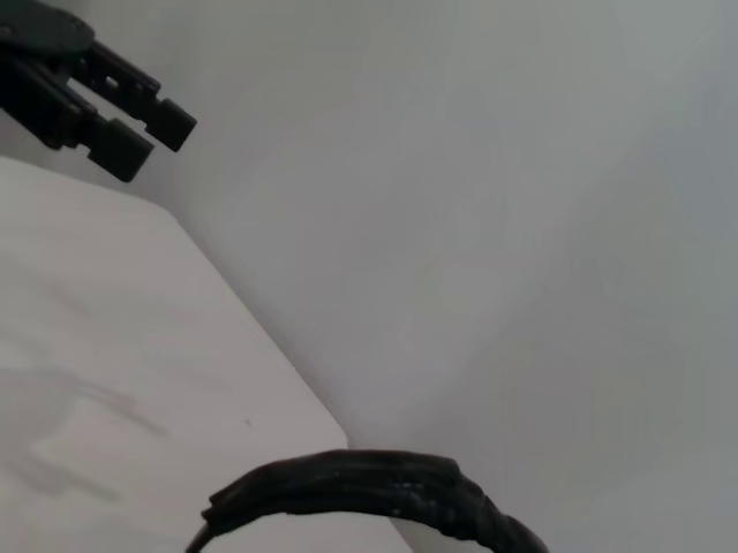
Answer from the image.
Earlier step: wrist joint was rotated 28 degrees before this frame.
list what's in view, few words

black gripper jaws, white surface, grey background, black curved cable-like piece

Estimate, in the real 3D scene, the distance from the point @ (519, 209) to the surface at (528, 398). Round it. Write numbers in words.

thirteen centimetres

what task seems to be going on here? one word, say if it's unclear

Unclear

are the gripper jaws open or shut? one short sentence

The jaws are open with a gap between the tips.

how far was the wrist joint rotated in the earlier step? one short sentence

The wrist joint was rotated 28 degrees.

